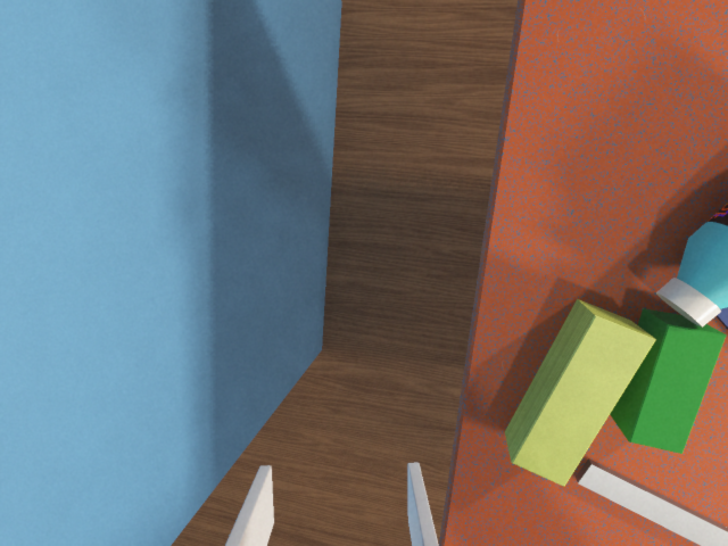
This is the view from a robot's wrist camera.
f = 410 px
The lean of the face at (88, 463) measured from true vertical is 0 deg.
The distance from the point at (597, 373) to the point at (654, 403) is 1.6 in.
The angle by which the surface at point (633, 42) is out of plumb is 90 deg.
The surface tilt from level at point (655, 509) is 0 deg.
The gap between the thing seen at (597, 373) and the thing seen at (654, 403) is 0.2 in.
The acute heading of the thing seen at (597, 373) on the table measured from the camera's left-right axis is 70 deg.
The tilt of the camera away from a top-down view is 17 deg.
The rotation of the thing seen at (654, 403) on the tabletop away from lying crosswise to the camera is 82 deg.
